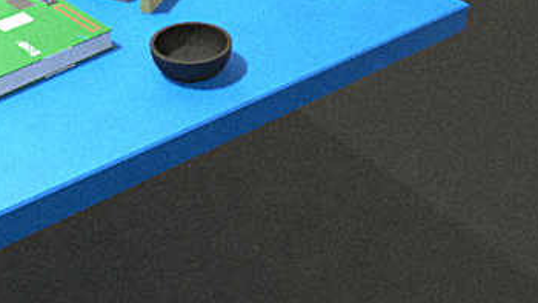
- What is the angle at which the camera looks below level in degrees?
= 40
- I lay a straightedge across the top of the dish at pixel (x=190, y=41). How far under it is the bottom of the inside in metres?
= 0.02
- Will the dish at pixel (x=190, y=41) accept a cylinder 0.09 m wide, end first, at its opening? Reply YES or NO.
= NO
